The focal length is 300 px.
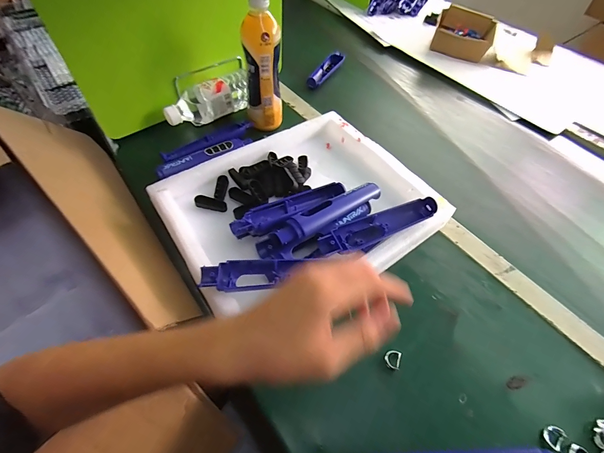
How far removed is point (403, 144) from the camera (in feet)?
2.01

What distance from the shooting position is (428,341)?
36.7 cm

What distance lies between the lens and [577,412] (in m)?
0.33

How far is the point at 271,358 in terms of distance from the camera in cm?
20.8

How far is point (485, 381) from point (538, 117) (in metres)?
0.61

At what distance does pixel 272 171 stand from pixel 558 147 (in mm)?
617

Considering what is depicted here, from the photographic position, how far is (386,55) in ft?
2.65

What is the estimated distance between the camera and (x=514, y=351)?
36.2cm

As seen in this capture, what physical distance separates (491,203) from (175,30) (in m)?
0.65

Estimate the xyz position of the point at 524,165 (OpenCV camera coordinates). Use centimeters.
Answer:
(43.2, -11.9, 58.2)

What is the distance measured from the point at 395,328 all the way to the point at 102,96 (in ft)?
1.79

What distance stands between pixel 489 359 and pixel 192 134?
0.60 m

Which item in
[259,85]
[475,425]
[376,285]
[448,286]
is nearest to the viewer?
[376,285]

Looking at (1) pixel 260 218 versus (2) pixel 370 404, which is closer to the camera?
(2) pixel 370 404

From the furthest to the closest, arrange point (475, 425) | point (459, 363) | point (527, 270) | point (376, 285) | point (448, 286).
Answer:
point (527, 270) → point (448, 286) → point (459, 363) → point (475, 425) → point (376, 285)

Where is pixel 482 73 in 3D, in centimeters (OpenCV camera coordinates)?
(46.9, -39.8, 78.0)

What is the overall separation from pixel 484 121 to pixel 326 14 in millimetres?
641

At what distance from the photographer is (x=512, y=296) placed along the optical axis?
404 millimetres

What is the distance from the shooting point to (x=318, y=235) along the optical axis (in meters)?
0.38

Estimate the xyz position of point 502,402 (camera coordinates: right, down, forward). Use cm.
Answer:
(22.2, 19.4, 33.2)

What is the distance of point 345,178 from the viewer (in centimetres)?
50.9

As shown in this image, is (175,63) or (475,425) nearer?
(475,425)

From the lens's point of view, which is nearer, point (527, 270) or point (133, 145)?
point (527, 270)
